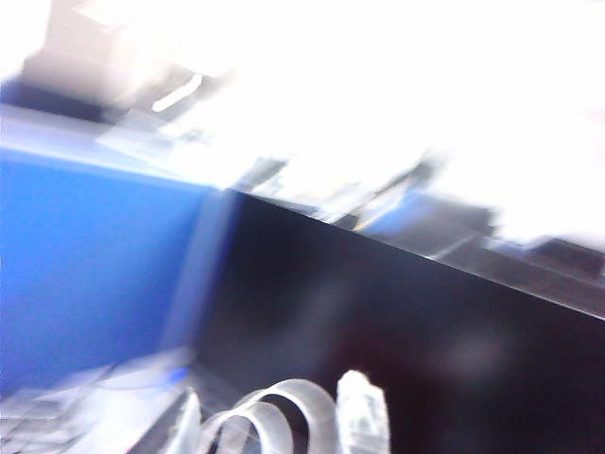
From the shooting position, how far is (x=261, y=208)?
66.6cm

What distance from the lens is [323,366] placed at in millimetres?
622

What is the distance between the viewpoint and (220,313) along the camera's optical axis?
694mm

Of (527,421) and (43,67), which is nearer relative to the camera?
(527,421)

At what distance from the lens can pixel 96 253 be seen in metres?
0.822

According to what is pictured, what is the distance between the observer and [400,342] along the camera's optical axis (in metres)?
0.579

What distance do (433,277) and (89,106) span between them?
3.956 ft

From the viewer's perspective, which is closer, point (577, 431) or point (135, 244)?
point (577, 431)

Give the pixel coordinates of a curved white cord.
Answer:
[318,409]

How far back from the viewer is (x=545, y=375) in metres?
0.514

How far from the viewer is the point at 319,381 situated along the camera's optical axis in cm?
62.5

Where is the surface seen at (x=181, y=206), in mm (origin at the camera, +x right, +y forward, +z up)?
(-279, 947, 42)

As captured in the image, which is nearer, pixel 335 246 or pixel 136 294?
pixel 335 246

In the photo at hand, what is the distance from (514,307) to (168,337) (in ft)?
2.669

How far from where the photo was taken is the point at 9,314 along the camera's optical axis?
28.71 inches

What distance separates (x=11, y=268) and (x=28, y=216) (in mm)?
91

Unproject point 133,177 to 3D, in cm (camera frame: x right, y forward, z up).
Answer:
(-33.5, 82.9, 9.3)

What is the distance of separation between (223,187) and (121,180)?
25.7 centimetres
